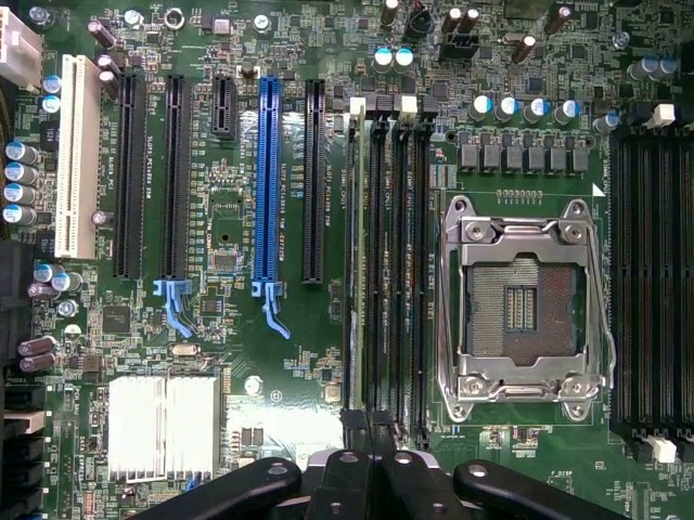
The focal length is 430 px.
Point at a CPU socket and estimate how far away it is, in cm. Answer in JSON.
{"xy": [524, 336], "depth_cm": 19.5}
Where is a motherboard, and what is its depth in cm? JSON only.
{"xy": [293, 217], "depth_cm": 19.5}
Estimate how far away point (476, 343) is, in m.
0.194
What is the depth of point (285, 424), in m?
0.192
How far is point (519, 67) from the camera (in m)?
0.202
